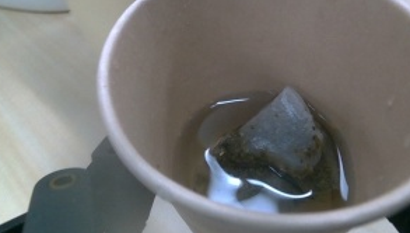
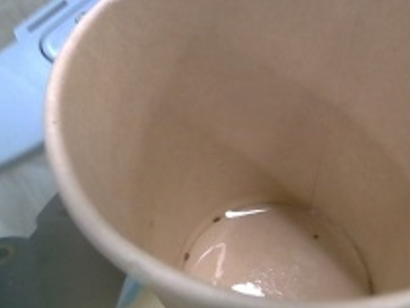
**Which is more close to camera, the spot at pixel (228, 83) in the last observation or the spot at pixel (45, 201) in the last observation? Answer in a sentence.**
That's the spot at pixel (228, 83) in the last observation.

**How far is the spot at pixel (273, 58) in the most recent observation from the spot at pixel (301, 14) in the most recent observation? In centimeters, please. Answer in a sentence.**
My estimate is 1.3 cm.

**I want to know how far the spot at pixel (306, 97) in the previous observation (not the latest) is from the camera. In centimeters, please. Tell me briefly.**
About 11.9 cm.

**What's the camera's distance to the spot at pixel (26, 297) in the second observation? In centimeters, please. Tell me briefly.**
Roughly 5.8 cm.

